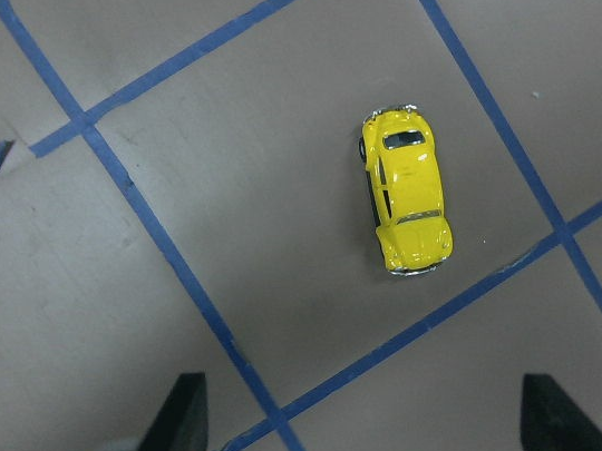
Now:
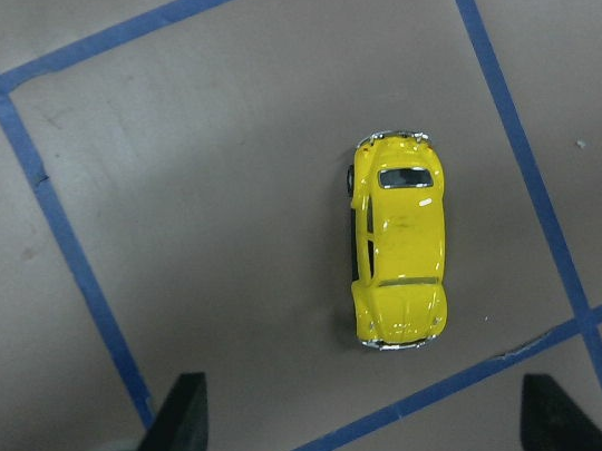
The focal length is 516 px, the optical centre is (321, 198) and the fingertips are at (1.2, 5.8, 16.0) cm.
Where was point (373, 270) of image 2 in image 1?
[390, 212]
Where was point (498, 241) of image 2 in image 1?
[484, 178]
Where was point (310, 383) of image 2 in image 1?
[355, 311]
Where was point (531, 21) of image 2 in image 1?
[480, 6]
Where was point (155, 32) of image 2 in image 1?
[196, 62]
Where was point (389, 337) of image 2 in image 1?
[411, 265]
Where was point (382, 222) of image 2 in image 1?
[392, 174]
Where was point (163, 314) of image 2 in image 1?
[235, 274]
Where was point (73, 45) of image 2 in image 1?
[136, 81]
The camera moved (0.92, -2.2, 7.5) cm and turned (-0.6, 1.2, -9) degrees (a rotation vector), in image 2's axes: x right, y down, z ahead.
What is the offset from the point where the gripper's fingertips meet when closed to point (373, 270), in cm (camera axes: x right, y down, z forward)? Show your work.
Match in image 1: (390, 212)
Lens distortion: small
Corrected for the turn = (390, 212) rotated by (0.6, -1.2, 9) degrees = (376, 216)
Disparity in y = 216 − 270 = -54 px
Pixels from centre = 216 − 198 = 18 px
Depth = (focal length × move down − pixels from centre × move ahead) / disparity = (516 × (-2.2) − 18 × 7.5) / (-54) = (-1135.2 − 135) / (-54) = -1270.2 / (-54) = 23.5 cm
Right of the camera = (x − centre x) × depth / focal length = (373 − 321) × 23.5 / 516 = 2.4 cm
Down from the camera = (y − centre y) × depth / focal length = (270 − 198) × 23.5 / 516 = 3.3 cm
From the fingertips = (right, down, depth) − fingertips = (2.4, 3.3, 23.5) − (1.2, 5.8, 16.0) = (1.2, -2.5, 7.5) cm
Between the fingers? no
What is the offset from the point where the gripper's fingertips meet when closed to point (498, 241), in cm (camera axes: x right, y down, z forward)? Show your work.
Match in image 1: (484, 178)
Lens distortion: small
Corrected for the turn = (484, 178) rotated by (0.6, -1.2, 9) degrees = (474, 198)
Disparity in y = 198 − 241 = -43 px
Pixels from centre = 198 − 198 = 0 px
Depth = (focal length × move down − pixels from centre × move ahead) / disparity = (516 × (-2.2) − 0 × 7.5) / (-43) = (-1135.2 − 0) / (-43) = -1135.2 / (-43) = 26.4 cm
Right of the camera = (x − centre x) × depth / focal length = (498 − 321) × 26.4 / 516 = 9.1 cm
Down from the camera = (y − centre y) × depth / focal length = (241 − 198) × 26.4 / 516 = 2.2 cm
From the fingertips = (right, down, depth) − fingertips = (9.1, 2.2, 26.4) − (1.2, 5.8, 16.0) = (7.9, -3.6, 10.4) cm
Between the fingers? no
